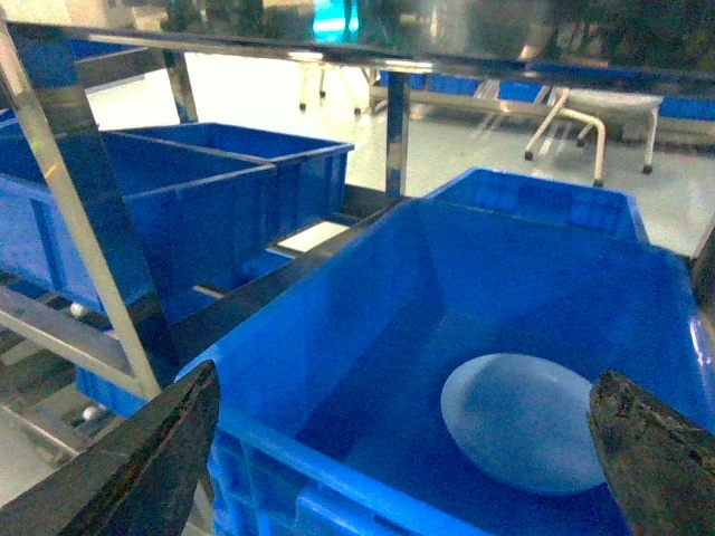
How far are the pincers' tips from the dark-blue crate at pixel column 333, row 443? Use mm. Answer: 378 millimetres
